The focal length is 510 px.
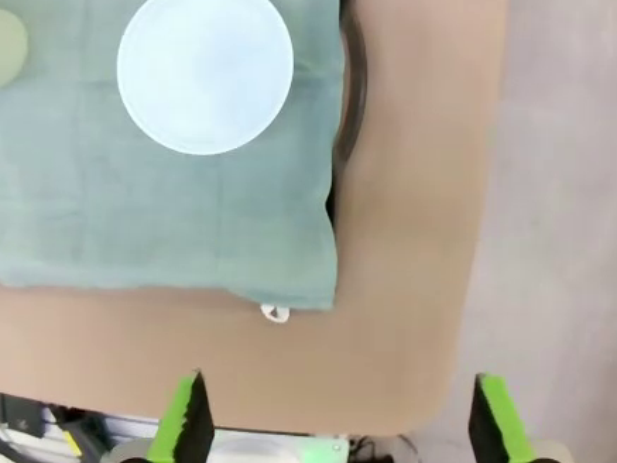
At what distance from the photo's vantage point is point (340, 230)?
1.300ft

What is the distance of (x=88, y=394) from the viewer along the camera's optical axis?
1.465 feet

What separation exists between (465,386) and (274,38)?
4.636 feet

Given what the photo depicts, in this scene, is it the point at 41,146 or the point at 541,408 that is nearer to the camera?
the point at 41,146

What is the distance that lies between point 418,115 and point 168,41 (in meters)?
0.19

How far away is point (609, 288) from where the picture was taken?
1.38 m

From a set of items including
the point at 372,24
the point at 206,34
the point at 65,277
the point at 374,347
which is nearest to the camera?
the point at 206,34

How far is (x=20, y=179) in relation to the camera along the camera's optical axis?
37.7 cm

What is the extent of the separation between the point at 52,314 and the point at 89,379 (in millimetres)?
71

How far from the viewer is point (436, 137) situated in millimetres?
374

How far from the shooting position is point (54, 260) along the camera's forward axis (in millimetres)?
378

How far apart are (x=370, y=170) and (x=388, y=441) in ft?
4.47

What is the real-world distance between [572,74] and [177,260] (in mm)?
1230

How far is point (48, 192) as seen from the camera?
37.9cm

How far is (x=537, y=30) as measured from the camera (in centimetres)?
117.2

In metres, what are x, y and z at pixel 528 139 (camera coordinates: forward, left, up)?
(1.259, -0.580, 0.249)

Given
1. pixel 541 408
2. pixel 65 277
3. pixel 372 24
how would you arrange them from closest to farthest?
pixel 372 24 < pixel 65 277 < pixel 541 408

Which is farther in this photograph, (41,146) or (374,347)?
(374,347)

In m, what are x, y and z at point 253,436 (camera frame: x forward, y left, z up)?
(0.614, 0.072, -0.260)

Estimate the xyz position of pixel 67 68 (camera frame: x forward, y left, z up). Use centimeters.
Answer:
(35.3, 18.7, 12.6)

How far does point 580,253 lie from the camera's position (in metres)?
1.35

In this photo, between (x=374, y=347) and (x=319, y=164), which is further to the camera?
(x=374, y=347)

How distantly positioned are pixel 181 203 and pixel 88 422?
396 mm
